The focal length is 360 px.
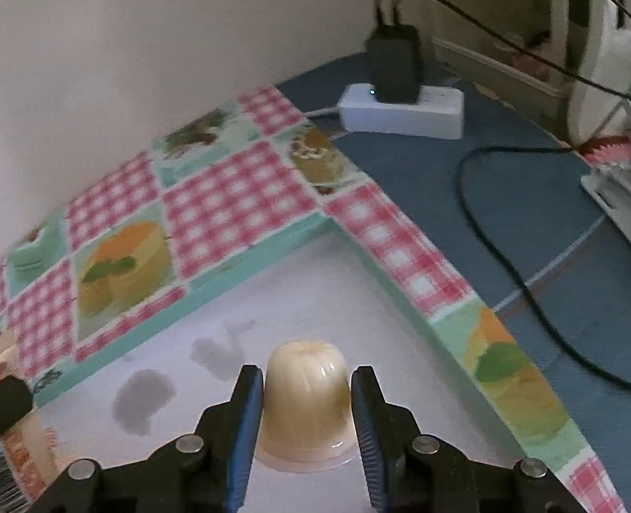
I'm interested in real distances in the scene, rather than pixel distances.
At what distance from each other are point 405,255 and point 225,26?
0.347 m

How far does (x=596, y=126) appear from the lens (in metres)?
0.252

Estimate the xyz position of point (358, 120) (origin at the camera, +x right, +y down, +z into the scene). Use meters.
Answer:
(0.040, -0.128, 0.324)

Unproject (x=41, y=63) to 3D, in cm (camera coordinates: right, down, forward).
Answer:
(-30.8, -23.0, 28.4)

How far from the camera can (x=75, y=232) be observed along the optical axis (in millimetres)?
340

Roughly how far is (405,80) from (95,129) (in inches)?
13.85

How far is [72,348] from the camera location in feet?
0.845

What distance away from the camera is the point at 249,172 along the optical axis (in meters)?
0.329

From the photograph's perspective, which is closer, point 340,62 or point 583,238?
point 583,238

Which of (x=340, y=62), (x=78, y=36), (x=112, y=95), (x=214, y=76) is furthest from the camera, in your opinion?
(x=340, y=62)

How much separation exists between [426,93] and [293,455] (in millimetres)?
306

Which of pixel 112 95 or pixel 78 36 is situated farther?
pixel 112 95

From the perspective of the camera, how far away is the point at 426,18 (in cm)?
42.5

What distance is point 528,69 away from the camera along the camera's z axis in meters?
0.403

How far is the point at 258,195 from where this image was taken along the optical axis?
0.307m

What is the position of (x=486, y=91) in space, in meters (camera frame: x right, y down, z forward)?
(0.187, -0.182, 0.337)

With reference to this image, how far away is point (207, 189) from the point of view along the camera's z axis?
33.0 cm

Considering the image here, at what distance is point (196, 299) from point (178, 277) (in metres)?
0.061

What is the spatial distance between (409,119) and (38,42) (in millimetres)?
412

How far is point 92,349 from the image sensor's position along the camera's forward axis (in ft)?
0.826

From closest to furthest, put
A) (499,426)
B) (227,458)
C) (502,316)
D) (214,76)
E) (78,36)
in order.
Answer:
(227,458) → (499,426) → (502,316) → (78,36) → (214,76)

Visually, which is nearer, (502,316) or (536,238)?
(502,316)

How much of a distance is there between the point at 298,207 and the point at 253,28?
267 millimetres
